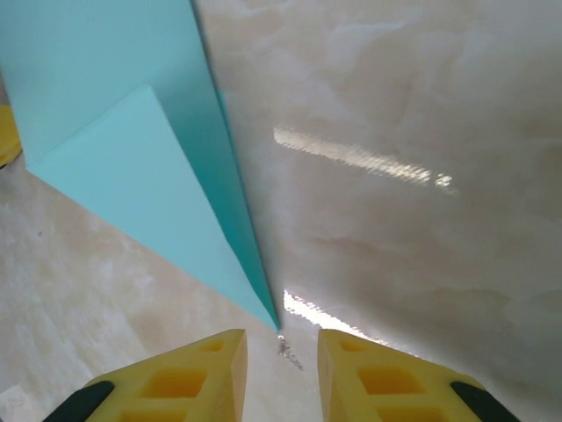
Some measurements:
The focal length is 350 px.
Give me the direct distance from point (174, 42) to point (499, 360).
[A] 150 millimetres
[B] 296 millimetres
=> [A]
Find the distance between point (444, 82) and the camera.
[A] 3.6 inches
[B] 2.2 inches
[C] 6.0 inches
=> [A]
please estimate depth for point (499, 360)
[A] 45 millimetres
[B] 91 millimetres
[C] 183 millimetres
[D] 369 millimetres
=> [B]
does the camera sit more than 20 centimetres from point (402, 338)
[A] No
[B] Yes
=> [A]
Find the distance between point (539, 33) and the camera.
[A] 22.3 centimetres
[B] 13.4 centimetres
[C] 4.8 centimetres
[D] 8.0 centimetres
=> [D]
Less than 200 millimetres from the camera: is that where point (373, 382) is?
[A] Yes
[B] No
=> [A]
